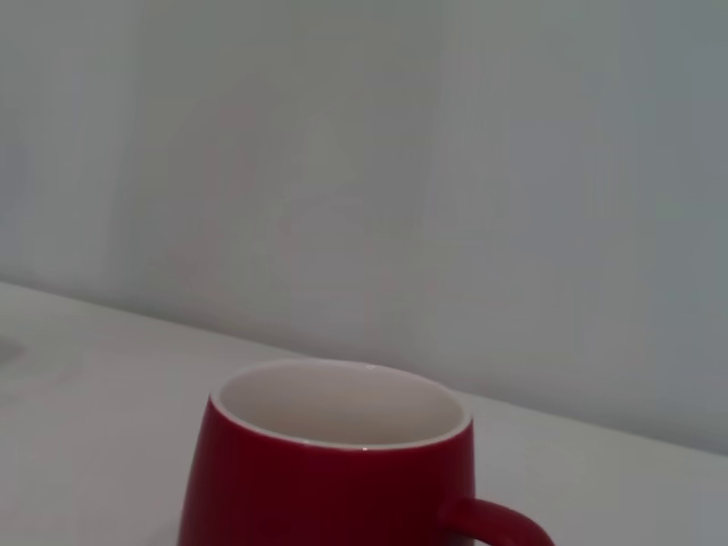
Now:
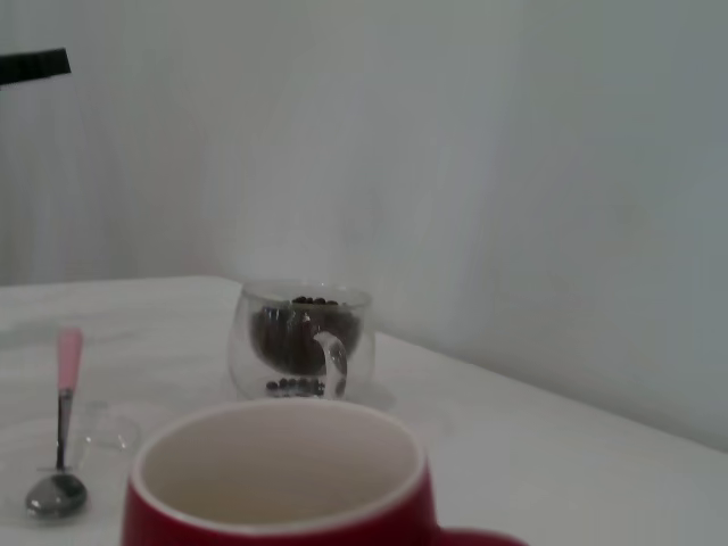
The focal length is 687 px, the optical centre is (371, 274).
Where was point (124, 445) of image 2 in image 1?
out of view
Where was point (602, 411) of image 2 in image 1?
[243, 348]
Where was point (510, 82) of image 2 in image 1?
[135, 33]
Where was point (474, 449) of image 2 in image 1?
[101, 397]
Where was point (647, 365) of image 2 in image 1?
[280, 302]
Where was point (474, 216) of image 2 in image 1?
[115, 170]
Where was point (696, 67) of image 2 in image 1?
[295, 28]
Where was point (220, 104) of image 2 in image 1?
out of view
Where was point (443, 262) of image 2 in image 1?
[88, 219]
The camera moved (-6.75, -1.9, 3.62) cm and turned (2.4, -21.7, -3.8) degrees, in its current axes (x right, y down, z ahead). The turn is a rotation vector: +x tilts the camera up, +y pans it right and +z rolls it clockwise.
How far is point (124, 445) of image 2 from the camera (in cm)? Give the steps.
Match in image 1: out of view, so can't triangulate
Depth ~ 41.3 cm
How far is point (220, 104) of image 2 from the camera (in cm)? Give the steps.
Match in image 1: out of view, so can't triangulate
Depth ~ 83.8 cm
